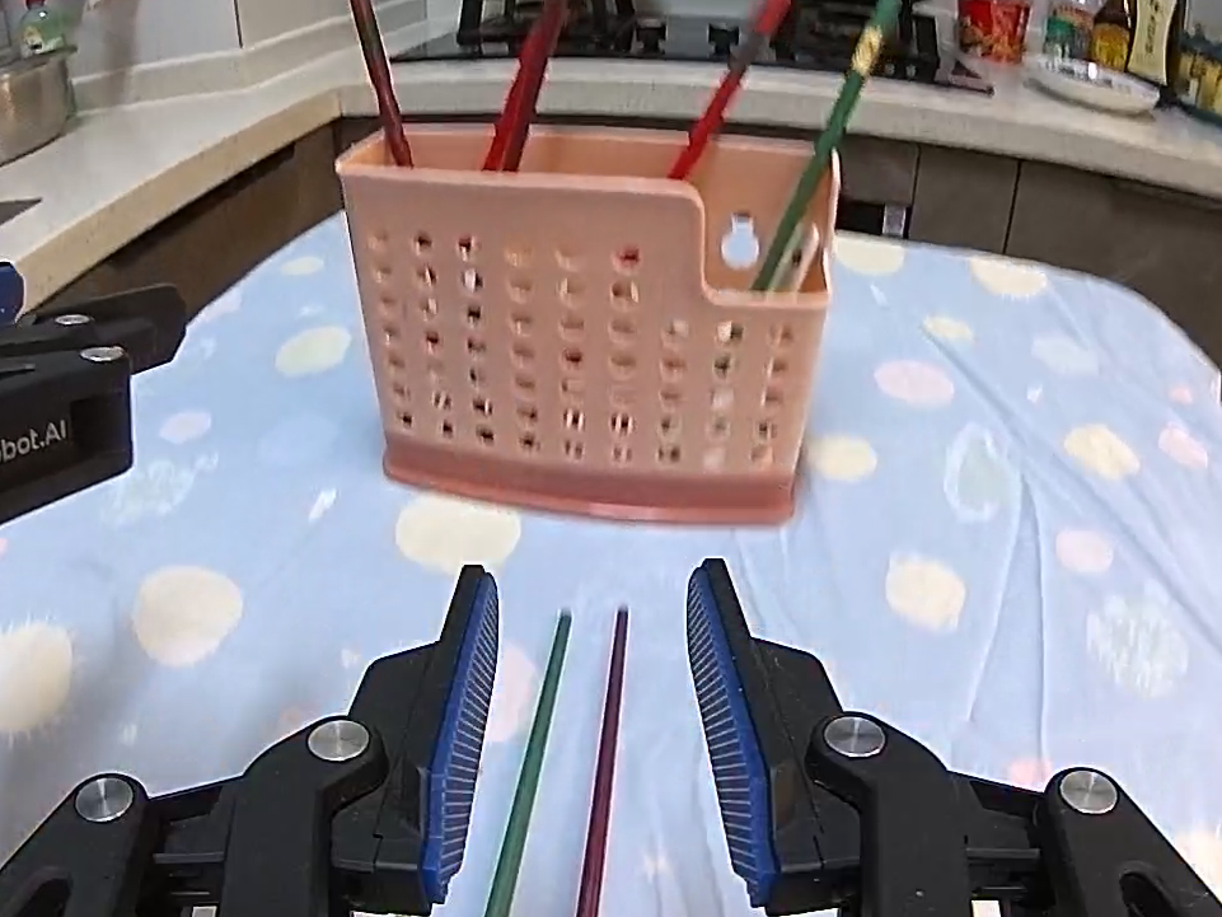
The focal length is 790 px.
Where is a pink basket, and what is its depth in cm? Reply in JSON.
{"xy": [593, 331], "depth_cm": 28.8}
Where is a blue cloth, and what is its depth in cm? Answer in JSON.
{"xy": [1031, 560], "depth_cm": 30.0}
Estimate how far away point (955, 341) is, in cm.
45.2
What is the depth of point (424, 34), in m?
1.18
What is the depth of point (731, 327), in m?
0.29
